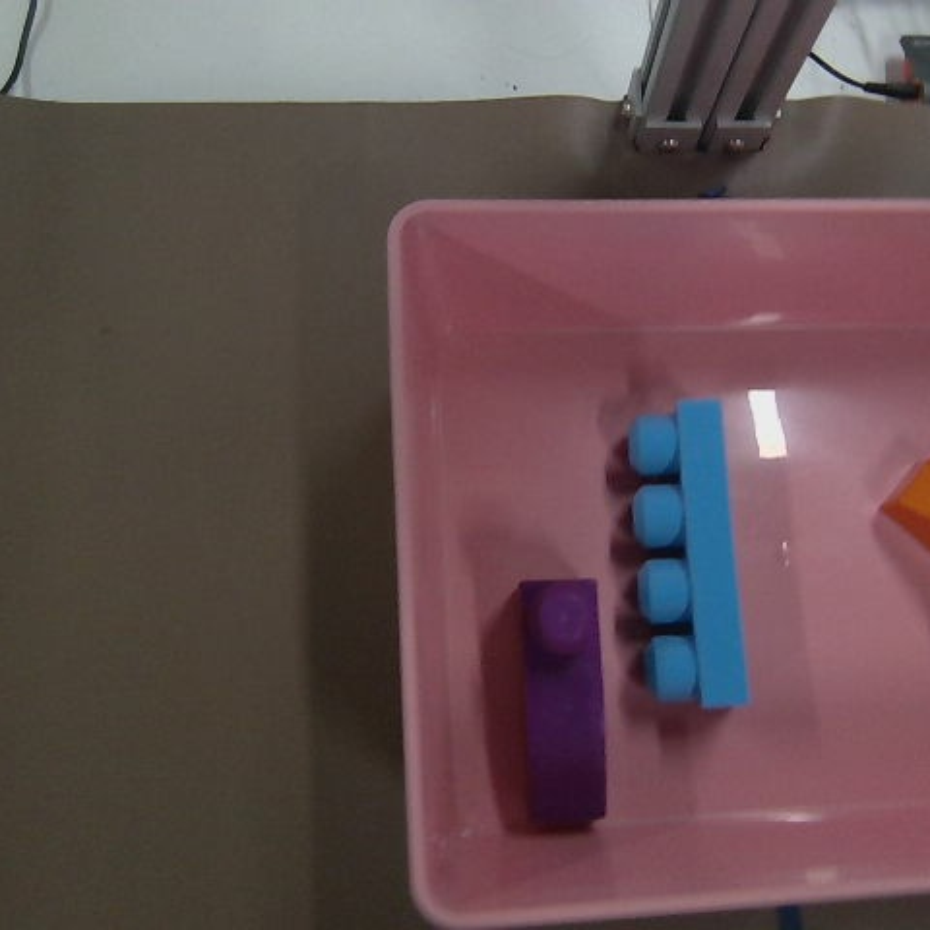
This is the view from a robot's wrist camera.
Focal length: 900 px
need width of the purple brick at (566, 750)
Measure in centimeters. 3.0 centimeters.
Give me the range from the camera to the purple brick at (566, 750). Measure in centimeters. 34.3 centimeters.
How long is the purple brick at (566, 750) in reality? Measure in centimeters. 9.7 centimeters.
